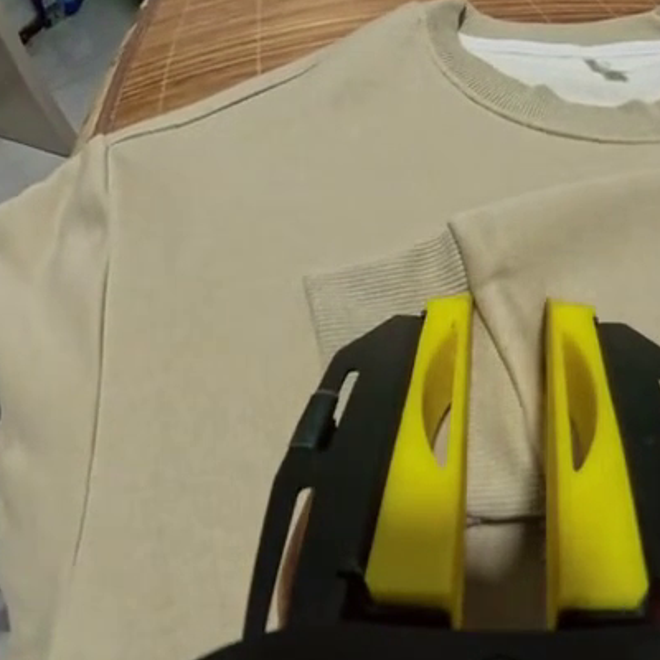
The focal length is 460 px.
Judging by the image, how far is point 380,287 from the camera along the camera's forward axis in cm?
19.1

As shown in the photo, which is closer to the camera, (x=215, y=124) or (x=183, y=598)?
(x=183, y=598)

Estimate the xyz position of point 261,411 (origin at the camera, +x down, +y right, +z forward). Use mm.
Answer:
(31, -27, 184)

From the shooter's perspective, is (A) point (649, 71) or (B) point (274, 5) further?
(B) point (274, 5)

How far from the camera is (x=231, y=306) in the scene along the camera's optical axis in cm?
20.7

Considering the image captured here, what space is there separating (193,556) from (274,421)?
6.0cm

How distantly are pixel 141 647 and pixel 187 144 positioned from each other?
24.8 cm

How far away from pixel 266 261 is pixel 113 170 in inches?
4.90

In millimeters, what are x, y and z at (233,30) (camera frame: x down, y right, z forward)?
(-242, -98, 351)

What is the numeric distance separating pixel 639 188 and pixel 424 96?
0.135 m

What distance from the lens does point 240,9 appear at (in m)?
0.374

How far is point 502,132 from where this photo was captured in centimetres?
22.6

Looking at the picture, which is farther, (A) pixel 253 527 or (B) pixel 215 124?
(B) pixel 215 124

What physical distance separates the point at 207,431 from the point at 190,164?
0.493ft

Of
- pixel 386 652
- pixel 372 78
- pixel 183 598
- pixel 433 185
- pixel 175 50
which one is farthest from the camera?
pixel 175 50

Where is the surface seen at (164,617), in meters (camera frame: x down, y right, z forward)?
(0.103, -0.070, 0.156)

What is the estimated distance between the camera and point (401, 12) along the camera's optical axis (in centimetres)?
26.3

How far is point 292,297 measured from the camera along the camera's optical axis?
20.3 centimetres

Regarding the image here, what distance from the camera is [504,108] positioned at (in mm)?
234

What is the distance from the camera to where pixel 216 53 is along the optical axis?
13.13 inches

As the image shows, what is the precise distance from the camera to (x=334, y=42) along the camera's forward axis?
31.4 cm

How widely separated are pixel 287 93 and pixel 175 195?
9.3 centimetres

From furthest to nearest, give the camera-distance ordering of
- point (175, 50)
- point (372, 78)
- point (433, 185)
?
point (175, 50) → point (372, 78) → point (433, 185)
